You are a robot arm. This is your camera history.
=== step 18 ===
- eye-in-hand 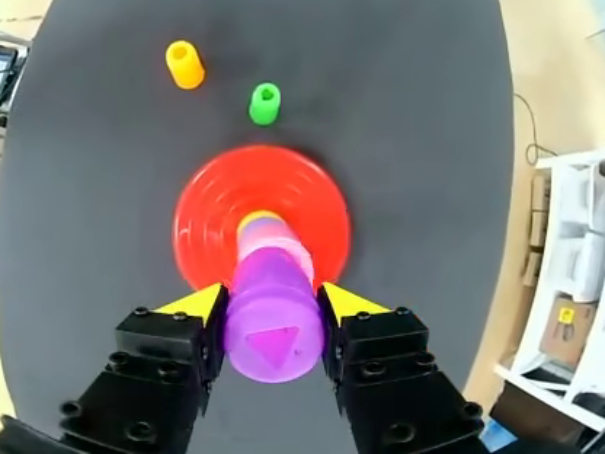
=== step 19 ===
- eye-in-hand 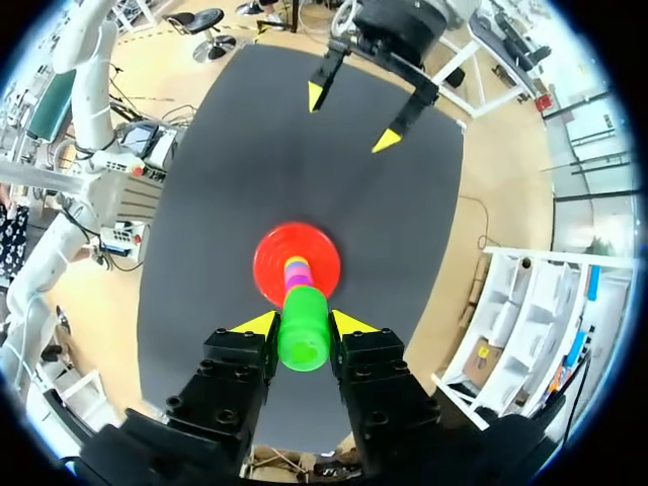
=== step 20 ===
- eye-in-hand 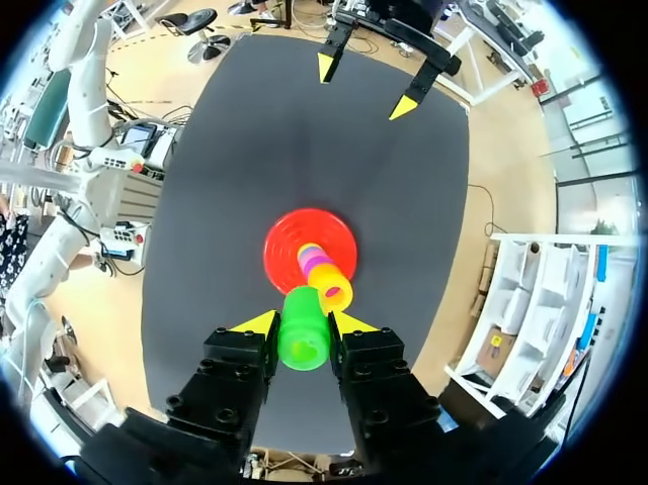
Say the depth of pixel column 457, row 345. Judging by eye, pixel column 457, row 345 is 121.2 centimeters from the camera.
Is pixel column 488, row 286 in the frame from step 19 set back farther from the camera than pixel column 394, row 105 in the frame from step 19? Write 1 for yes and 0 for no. 1
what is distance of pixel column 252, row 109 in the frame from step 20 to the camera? From the lens, pixel column 252, row 109 in the frame from step 20 is about 38.4 centimeters away.
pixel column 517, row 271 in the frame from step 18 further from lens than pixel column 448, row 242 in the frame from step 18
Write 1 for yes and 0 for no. 1
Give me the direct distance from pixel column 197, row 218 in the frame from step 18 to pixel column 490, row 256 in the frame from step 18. As the crow flies, pixel column 197, row 218 in the frame from step 18 to pixel column 490, row 256 in the frame from step 18 is 37.3 centimeters.
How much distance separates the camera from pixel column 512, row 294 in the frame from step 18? The distance between the lens and pixel column 512, row 294 in the frame from step 18 is 126.3 centimeters.
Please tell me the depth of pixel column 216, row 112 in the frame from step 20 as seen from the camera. The photo places pixel column 216, row 112 in the frame from step 20 at a depth of 37.7 centimeters.
